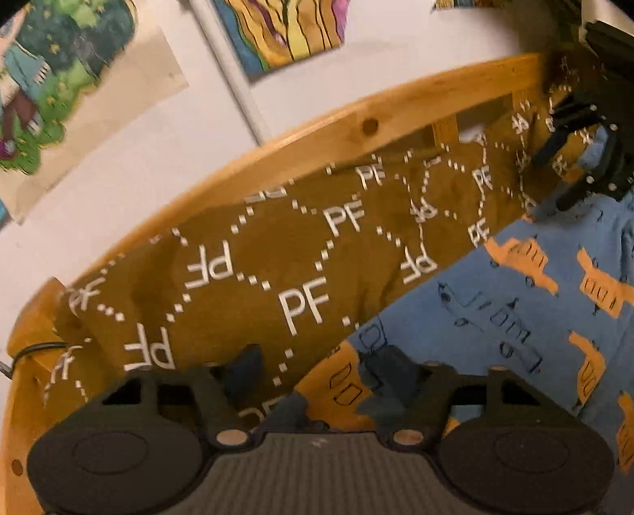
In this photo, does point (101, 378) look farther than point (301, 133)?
No

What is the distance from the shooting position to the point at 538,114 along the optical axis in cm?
33.0

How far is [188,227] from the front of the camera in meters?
0.237

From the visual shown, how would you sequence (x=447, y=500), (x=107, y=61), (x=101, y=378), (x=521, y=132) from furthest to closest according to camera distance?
(x=521, y=132) > (x=107, y=61) > (x=101, y=378) > (x=447, y=500)

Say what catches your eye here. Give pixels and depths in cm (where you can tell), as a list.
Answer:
- black cable (30, 351)
- wooden bed rail (358, 130): 31.1 cm

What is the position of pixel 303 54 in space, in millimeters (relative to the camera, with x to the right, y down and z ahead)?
(-16, -235, 289)

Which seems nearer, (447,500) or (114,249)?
(447,500)

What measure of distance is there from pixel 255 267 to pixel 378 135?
8.43 inches

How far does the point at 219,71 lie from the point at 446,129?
29.3cm

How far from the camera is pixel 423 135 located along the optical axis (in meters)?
0.348

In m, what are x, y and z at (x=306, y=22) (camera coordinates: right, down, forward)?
(-0.013, -0.270, 0.265)

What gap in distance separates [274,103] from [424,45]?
0.237 meters

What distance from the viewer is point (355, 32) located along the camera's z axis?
29.2cm

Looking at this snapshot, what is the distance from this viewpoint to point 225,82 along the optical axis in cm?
27.7

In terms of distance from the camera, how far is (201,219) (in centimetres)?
24.3

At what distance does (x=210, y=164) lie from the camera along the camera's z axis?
12.98 inches

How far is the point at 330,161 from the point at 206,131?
14.6 centimetres

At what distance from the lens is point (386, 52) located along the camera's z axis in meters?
0.323
